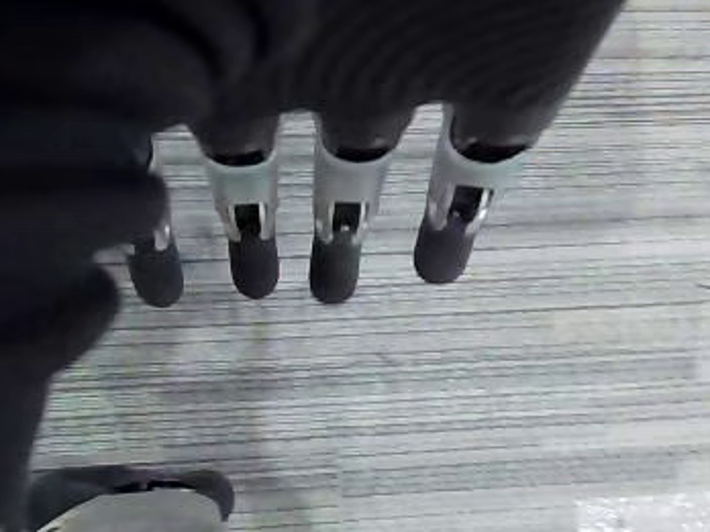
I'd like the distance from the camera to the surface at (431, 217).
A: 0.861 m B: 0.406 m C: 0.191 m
C

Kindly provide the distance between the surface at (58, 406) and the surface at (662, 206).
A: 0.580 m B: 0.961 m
A

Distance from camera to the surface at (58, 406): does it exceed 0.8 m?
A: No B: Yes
A

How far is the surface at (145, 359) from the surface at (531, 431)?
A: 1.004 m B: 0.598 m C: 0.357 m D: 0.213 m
C

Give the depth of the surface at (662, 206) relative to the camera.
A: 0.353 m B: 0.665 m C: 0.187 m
B

